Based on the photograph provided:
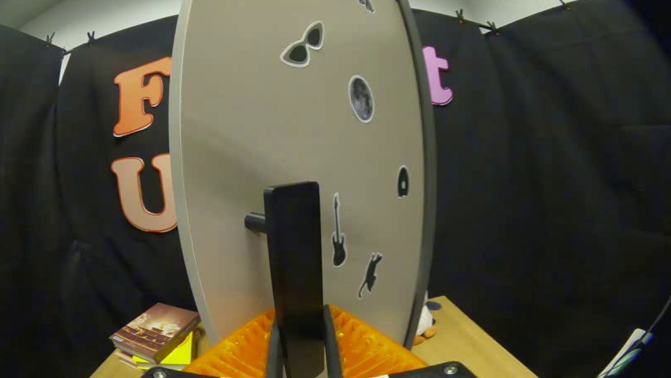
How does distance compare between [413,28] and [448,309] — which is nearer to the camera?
[413,28]

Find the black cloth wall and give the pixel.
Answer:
[7,168]

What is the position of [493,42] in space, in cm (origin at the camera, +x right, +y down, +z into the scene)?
(75.8, -77.7, 93.4)

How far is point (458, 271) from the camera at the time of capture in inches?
40.23

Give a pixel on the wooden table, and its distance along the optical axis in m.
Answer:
(482,355), 0.555 m

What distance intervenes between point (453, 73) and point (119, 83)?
125.9cm

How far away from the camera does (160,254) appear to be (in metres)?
0.762

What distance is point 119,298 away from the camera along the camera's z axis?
0.737 meters

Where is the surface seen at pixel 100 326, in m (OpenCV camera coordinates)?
(-0.931, 0.645, 0.648)

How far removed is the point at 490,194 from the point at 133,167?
4.376 feet

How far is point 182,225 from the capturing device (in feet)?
0.380

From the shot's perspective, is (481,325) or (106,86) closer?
(106,86)

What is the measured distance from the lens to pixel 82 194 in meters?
0.687

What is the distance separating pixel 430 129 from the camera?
40.5 cm

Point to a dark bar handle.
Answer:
(293, 268)

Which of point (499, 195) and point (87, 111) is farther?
point (499, 195)

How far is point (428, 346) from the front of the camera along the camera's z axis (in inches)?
25.43

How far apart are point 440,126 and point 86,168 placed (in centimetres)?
133.3

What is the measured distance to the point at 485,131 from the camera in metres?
0.976

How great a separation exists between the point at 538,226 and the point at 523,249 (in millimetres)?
141

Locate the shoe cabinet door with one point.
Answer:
[257, 134]
